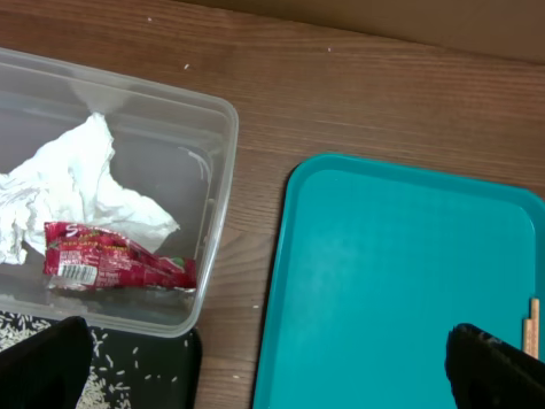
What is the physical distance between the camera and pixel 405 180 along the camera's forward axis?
1.332ft

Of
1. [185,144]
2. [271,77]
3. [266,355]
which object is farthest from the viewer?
[271,77]

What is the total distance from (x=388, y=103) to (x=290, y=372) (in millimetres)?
308

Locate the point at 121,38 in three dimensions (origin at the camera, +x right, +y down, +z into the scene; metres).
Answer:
(-0.166, -0.181, 0.404)

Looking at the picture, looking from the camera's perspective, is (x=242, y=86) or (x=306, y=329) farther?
(x=242, y=86)

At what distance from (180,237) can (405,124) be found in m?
0.277

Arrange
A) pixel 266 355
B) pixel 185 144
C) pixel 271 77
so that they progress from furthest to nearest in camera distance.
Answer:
pixel 271 77 > pixel 185 144 > pixel 266 355

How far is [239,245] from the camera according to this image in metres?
0.377

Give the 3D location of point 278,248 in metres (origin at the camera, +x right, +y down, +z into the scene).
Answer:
(0.005, 0.044, 0.370)

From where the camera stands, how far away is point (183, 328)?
0.907 feet

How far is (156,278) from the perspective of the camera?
0.332 meters

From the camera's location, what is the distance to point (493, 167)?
428 mm

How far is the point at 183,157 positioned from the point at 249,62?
13.3 cm

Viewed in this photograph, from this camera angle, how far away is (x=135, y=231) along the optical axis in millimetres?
344

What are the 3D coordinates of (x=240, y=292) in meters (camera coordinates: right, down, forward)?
(-0.032, 0.087, 0.368)

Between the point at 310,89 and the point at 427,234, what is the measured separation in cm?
20.5

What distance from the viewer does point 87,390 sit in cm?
33.2

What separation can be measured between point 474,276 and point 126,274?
353 mm

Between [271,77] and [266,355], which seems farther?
[271,77]

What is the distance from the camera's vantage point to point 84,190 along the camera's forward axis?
13.23 inches

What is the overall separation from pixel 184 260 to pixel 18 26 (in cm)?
31.0

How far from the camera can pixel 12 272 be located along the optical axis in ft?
1.123
